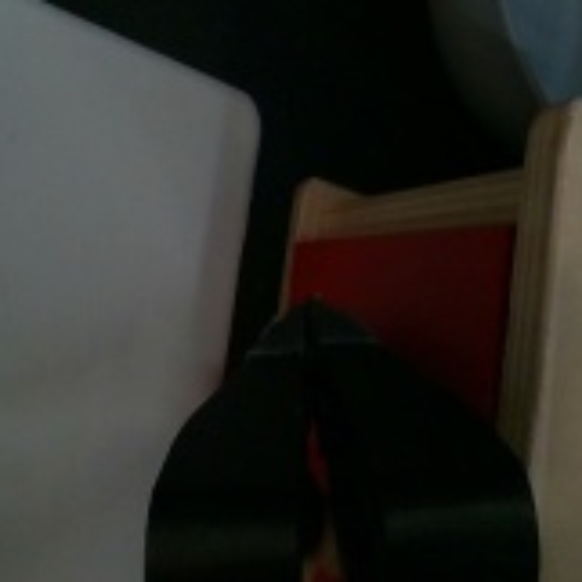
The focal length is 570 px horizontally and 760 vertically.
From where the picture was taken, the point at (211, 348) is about 193 mm away.
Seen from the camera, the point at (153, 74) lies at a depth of 183 mm.
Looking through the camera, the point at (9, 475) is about 164 mm away.
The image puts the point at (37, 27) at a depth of 167 mm.
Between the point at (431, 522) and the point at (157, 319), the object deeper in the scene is the point at (157, 319).
